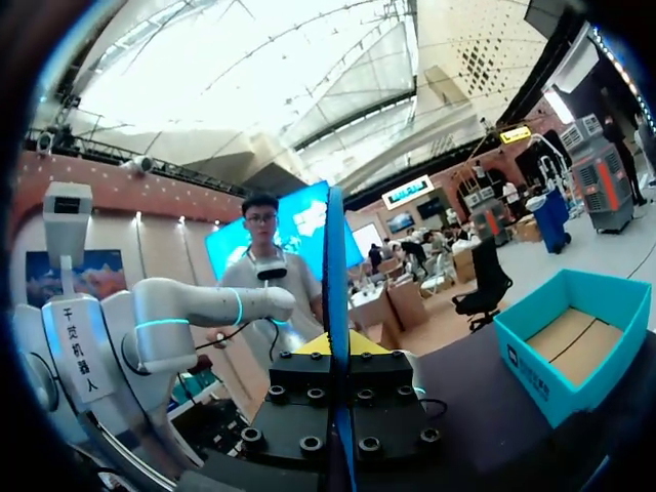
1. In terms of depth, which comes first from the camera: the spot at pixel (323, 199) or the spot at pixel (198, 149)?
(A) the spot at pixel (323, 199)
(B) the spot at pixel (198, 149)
A
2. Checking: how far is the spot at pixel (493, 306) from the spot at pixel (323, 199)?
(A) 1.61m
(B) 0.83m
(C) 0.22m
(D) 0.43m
A
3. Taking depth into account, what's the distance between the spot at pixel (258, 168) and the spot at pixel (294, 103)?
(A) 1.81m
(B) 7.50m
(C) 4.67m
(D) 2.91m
A
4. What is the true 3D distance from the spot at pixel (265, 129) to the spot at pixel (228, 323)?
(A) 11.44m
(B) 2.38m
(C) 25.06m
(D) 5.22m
D
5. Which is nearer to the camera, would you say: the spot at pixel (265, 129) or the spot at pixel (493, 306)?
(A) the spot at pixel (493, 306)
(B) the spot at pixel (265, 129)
A
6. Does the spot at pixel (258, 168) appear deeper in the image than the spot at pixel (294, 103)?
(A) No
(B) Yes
B
